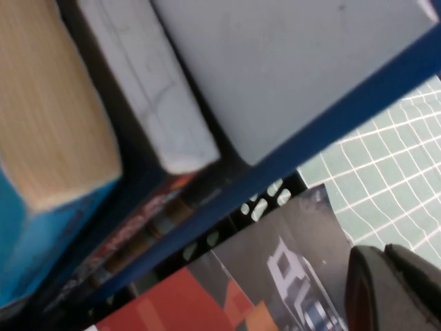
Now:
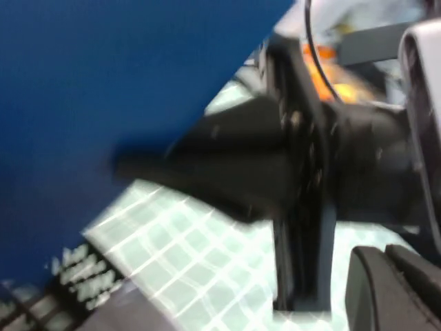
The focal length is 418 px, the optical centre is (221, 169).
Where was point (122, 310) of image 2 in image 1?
[296, 219]
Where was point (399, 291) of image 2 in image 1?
on the gripper
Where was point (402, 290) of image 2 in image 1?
on the gripper
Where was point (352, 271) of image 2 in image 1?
on the gripper
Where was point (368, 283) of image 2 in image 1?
on the gripper
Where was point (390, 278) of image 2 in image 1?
on the gripper
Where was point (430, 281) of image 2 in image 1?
on the gripper
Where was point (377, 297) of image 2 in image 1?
on the gripper
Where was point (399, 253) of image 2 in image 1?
on the gripper
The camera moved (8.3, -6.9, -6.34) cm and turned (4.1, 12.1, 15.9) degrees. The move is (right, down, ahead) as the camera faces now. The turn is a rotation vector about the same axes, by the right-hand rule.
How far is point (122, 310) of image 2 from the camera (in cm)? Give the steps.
Same point in image 1: (296, 219)
Lens distortion: small
Corrected for the turn = (296, 219) rotated by (-4.1, -12.1, -15.9) degrees = (223, 238)
Shift in x = 223 - 122 = 101 px
Pixels from centre = 223 - 221 = 2 px
Depth = (focal length * move right - pixels from centre * move ahead) / shift = (418 * 8.3 - 2 * (-6.34)) / 101 = (3469.4 - (-12.68)) / 101 = 3482.08 / 101 = 34.5 cm
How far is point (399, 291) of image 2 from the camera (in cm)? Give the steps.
Same point in image 1: it moves with the camera, so can't triangulate
Depth ~ 8.8 cm
